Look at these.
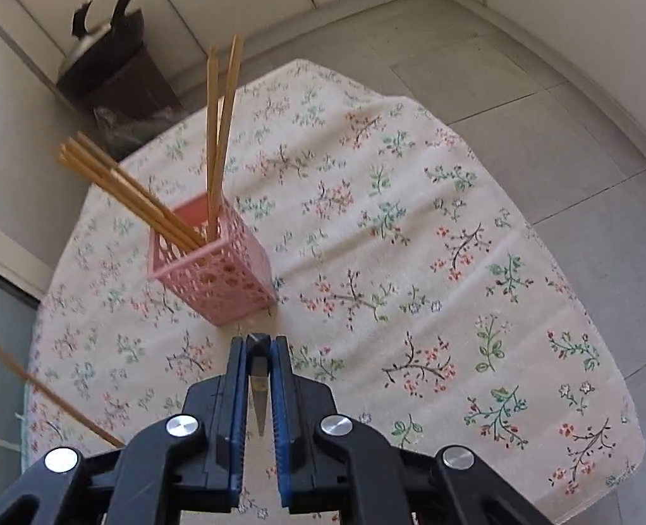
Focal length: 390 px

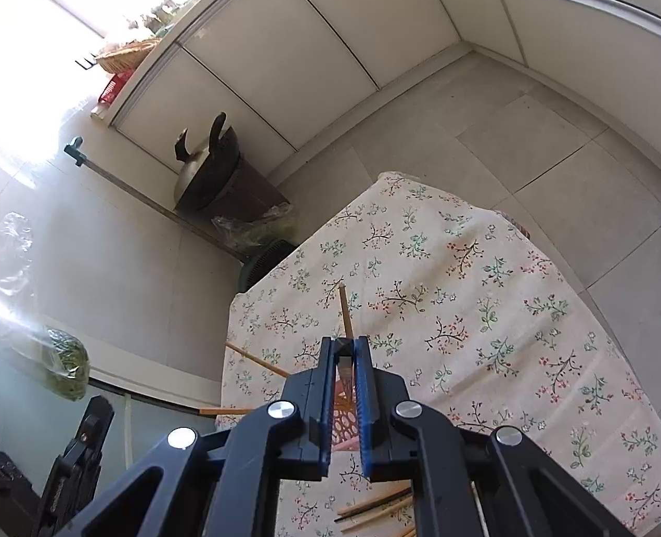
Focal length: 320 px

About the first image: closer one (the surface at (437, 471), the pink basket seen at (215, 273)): surface at (437, 471)
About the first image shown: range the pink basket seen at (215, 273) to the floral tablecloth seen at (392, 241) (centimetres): 15.8
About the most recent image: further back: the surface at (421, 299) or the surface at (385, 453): surface at (421, 299)
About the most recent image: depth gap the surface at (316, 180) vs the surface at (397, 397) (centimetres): 109.7
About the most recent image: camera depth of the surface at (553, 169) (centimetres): 61.4
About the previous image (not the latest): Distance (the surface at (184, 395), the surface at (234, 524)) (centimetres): 13.3
